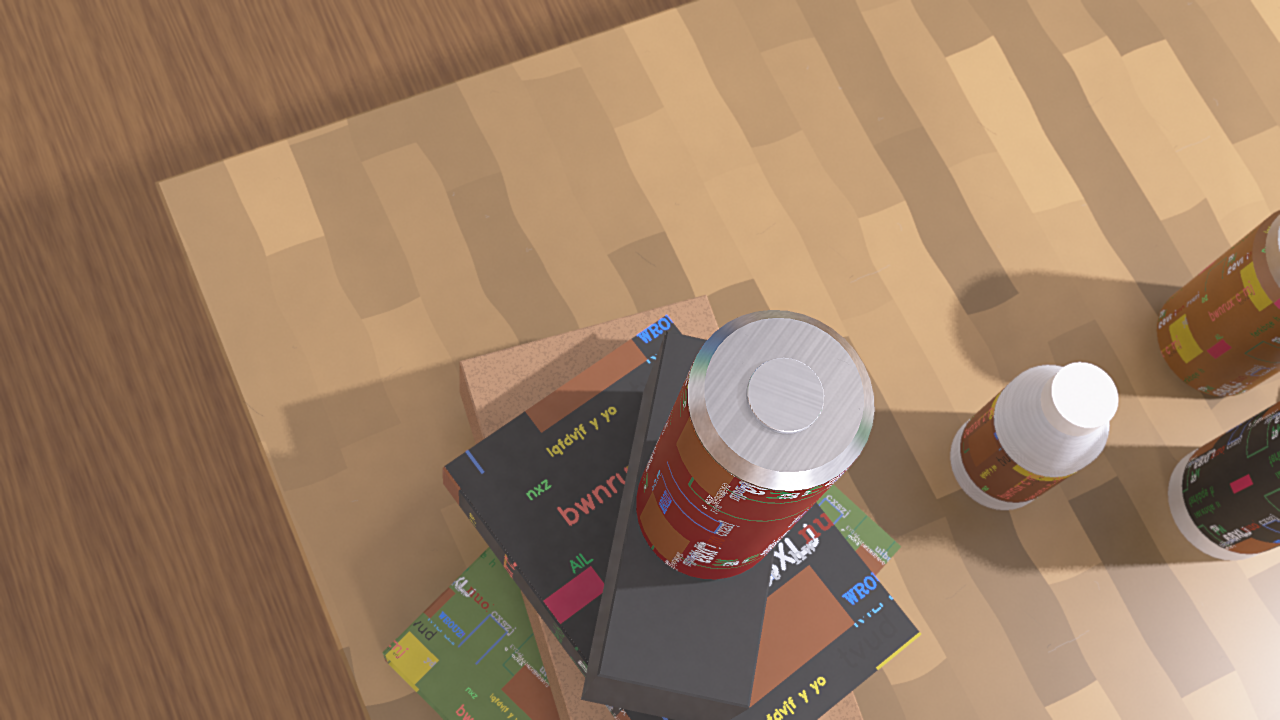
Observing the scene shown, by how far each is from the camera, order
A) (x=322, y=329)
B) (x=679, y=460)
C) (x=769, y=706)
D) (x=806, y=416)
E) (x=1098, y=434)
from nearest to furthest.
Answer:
(x=806, y=416), (x=679, y=460), (x=769, y=706), (x=1098, y=434), (x=322, y=329)

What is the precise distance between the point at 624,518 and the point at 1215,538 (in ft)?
1.093

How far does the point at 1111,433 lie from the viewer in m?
0.740

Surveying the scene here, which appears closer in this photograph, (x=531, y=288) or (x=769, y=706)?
(x=769, y=706)

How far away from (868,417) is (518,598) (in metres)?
0.290

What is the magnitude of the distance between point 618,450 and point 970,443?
194 millimetres

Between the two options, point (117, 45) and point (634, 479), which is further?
point (117, 45)

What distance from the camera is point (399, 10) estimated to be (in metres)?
1.638

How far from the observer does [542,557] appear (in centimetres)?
58.3

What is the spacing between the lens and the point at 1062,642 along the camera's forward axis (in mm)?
699

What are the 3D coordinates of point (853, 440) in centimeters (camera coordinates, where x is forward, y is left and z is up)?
(39.4, -5.9, -2.2)

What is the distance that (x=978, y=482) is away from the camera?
27.60 inches

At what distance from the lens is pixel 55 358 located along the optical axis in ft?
4.774

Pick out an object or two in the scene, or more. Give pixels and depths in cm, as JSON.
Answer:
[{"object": "coin", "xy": [785, 395], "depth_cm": 39.3}, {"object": "bottle", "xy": [1034, 434], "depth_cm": 64.2}]

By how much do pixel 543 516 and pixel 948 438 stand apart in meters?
0.242

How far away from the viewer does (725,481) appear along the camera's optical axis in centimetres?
39.9

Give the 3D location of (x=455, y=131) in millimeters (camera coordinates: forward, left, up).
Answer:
(754, 97, 120)

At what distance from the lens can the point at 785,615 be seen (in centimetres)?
58.6
